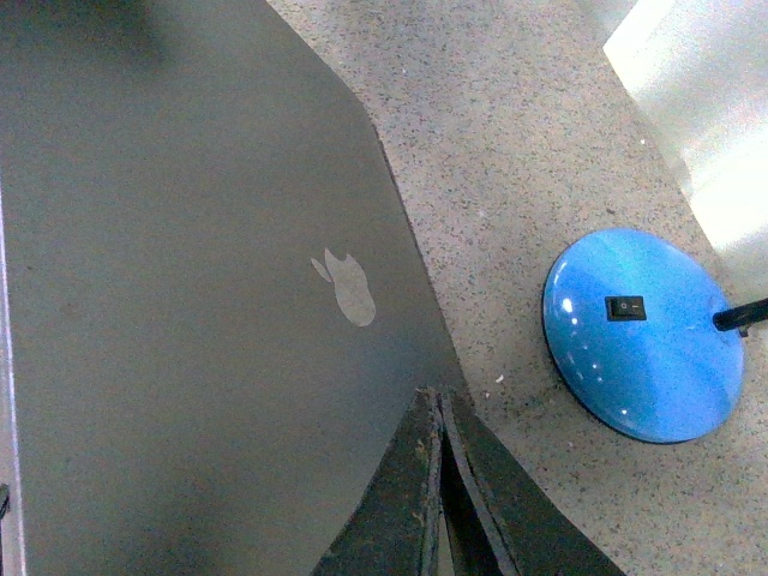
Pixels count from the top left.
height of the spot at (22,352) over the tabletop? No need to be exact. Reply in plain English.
Its height is 16 centimeters.
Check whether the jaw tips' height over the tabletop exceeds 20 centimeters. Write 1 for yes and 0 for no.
0
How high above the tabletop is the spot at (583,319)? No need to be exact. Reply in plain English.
It's 2 centimeters up.
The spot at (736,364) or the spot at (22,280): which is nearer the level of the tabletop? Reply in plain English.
The spot at (736,364) is lower.
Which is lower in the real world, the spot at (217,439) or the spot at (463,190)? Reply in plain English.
It's the spot at (463,190).
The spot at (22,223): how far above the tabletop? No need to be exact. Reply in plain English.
Its height is 16 centimeters.
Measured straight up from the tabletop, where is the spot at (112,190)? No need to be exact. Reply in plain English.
It's 15 centimeters up.
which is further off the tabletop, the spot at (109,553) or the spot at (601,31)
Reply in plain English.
The spot at (109,553) is higher.
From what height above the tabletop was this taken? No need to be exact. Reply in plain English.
The camera is at 25 centimeters.
